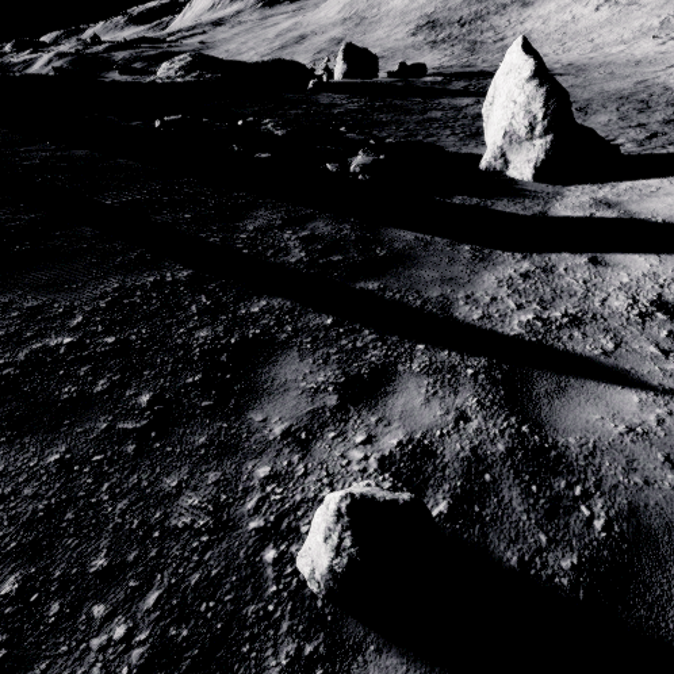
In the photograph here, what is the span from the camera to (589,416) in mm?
3080

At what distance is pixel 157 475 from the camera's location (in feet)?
8.07

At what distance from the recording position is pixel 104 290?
13.9 feet

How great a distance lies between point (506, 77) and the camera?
414 inches

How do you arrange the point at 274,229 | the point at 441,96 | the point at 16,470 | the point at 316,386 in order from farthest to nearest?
1. the point at 441,96
2. the point at 274,229
3. the point at 316,386
4. the point at 16,470

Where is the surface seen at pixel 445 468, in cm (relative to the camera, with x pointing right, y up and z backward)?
(66, -81, -262)

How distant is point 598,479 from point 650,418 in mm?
831

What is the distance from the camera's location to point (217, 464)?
102 inches

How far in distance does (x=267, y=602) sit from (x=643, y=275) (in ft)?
17.6

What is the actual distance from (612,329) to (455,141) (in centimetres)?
1152

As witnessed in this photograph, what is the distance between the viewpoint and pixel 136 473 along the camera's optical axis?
2455 millimetres

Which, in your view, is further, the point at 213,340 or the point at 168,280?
the point at 168,280

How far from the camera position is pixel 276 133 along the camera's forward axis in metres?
11.6

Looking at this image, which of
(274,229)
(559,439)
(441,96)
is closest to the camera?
(559,439)

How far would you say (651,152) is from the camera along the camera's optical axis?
11.8m

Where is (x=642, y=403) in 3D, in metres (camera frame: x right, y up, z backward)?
(2.21, -0.49, -3.21)

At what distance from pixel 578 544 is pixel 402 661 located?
1111 millimetres

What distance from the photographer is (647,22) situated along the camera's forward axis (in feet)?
161

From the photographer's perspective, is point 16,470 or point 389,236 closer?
point 16,470

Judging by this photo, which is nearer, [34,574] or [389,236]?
[34,574]

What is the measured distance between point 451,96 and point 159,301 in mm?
24434

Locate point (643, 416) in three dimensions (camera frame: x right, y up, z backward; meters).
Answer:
(2.14, -0.56, -3.09)

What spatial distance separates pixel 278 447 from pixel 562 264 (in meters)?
4.66
